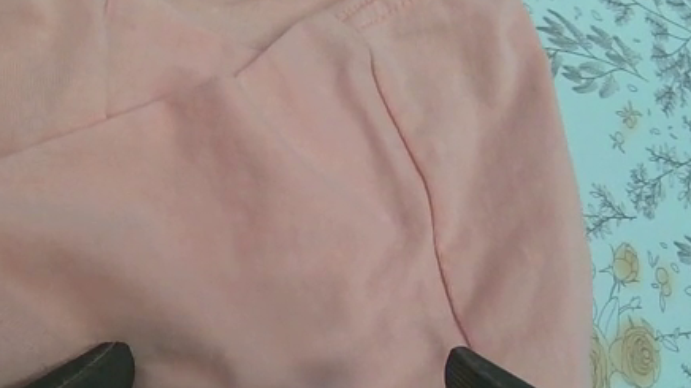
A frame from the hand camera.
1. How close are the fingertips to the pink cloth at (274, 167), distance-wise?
~5.2 centimetres
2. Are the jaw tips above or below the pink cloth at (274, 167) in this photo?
below
